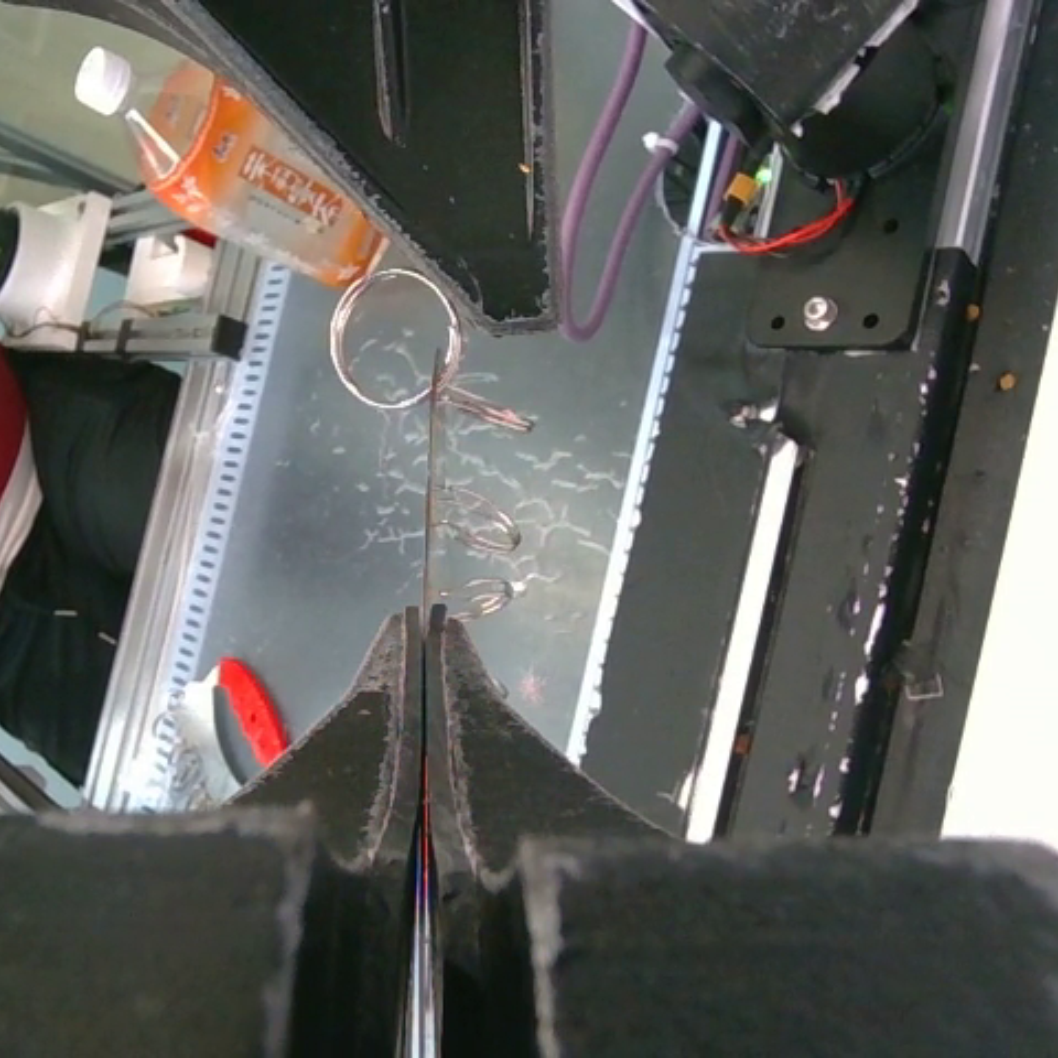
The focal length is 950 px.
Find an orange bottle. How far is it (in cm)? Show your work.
Position in the image: (230, 175)
Edge pixels: (107, 51), (341, 285)
Size in pixels = sqrt((341 - 107)**2 + (285 - 51)**2) = 331 px
Physical size ~ 18.5 cm
Distance from the camera = focal length * physical size / size in pixels = 950 * 18.5 / 331 = 53.1 cm
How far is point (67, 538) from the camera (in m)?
0.92
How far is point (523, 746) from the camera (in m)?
0.09
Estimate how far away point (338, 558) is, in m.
0.60
